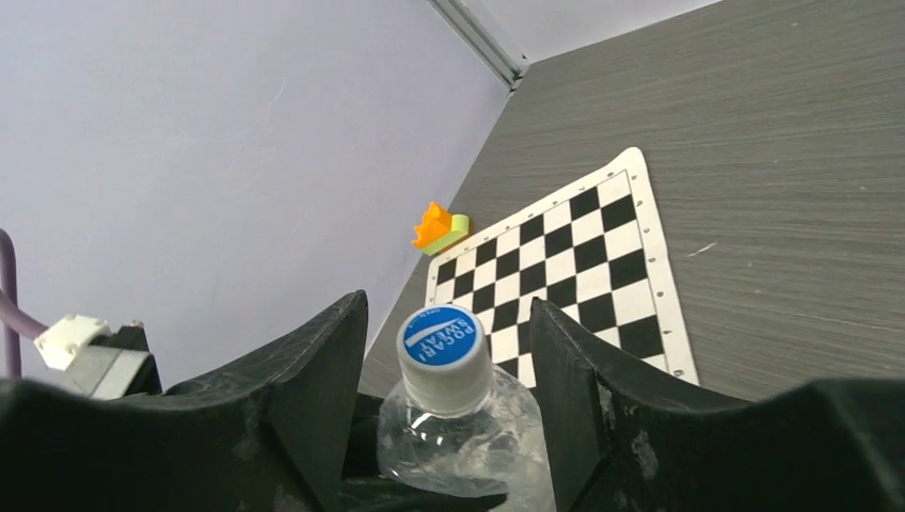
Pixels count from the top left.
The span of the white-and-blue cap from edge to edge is three centimetres.
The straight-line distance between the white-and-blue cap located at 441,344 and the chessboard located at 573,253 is thirty-seven centimetres.
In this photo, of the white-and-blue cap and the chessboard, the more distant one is the chessboard.
